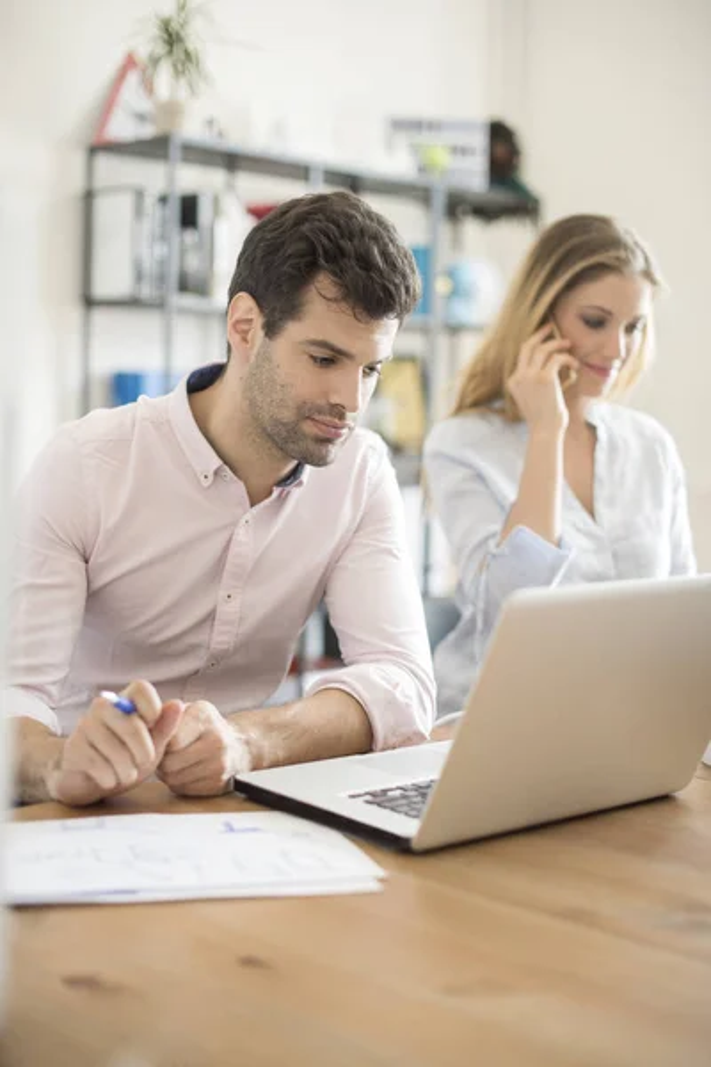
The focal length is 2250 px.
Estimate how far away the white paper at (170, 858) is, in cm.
148.8
